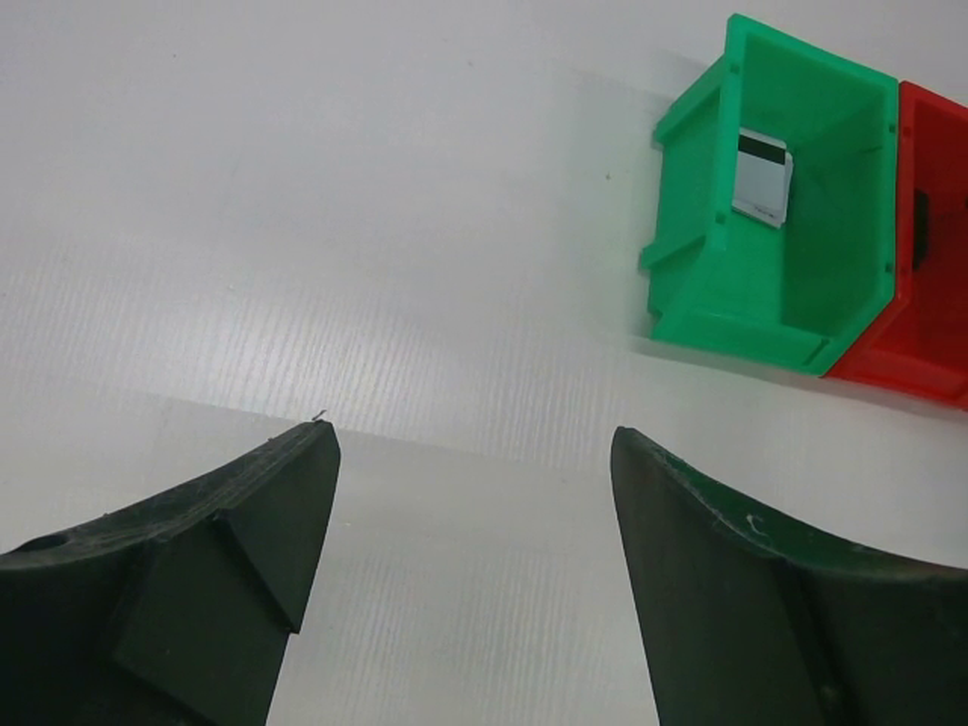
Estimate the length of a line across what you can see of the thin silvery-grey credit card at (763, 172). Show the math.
Physical span ≈ 5.8 cm
Edges: (759, 220), (767, 138)
Span in pixels = √((767 − 759)² + (220 − 138)²) = 82 px
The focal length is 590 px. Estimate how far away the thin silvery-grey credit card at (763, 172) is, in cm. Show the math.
Distance = focal length × physical span ÷ span in pixels = 590 × 5.8 ÷ 82 = 41.7 cm
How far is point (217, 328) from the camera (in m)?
0.304
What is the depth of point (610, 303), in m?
0.364
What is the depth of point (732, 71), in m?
0.318
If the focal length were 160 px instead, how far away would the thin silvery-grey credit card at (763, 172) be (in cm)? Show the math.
Distance = focal length × physical span ÷ span in pixels = 160 × 5.8 ÷ 82 = 11.3 cm
